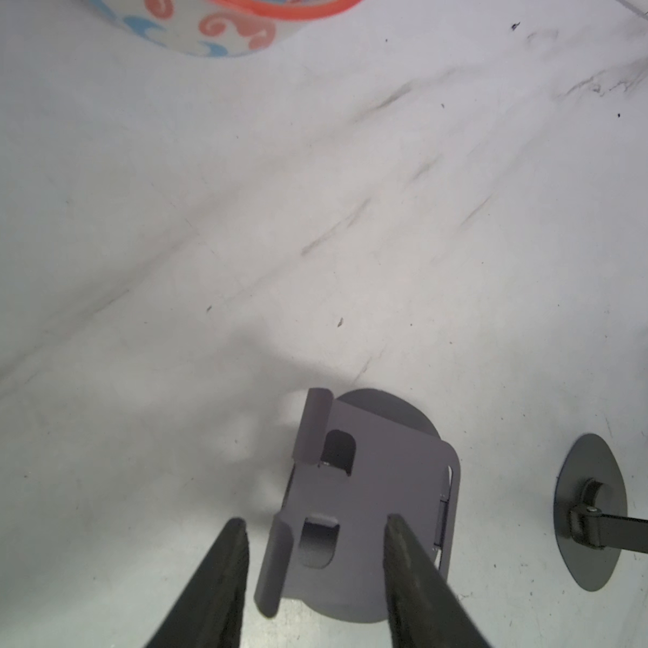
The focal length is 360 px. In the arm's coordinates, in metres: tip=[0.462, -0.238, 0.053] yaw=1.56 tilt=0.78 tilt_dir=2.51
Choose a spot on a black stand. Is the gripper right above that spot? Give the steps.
Black stand: at (589, 510)
Where the gripper would land: (277, 515)
Offset right in the image ~ 0.206 m
Offset up in the image ~ -0.034 m
Image right, in the arm's axes = (cos(yaw), sin(yaw)) = (cos(1.56), sin(1.56)) = (0.011, 1.000)
Image up, in the arm's axes = (-sin(yaw), cos(yaw)) = (-1.000, 0.011)
Move = offset right * image right + offset up * image up = 0.206 * (0.011, 1.000) + (-0.034) * (-1.000, 0.011) = (0.036, 0.206) m
Target = tip + move = (0.462, -0.238) + (0.036, 0.206) = (0.498, -0.032) m
Length of the move = sqrt(0.036**2 + 0.206**2) = 0.209 m
Lined up (within 0.02 m)? 0.209 >= 0.02, so no
